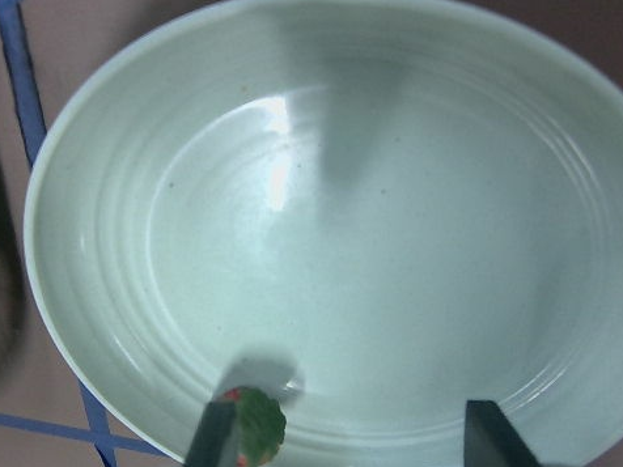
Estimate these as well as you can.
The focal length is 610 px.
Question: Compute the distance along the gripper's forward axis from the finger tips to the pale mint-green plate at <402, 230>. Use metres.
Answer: 0.037m

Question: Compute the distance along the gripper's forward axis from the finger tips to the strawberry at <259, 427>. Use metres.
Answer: 0.058m

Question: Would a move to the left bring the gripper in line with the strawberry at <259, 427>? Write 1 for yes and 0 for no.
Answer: 1

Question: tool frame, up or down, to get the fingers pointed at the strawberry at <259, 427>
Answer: down

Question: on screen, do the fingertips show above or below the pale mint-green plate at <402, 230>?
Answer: below

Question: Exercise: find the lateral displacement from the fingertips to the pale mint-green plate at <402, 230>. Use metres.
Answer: 0.016m to the right

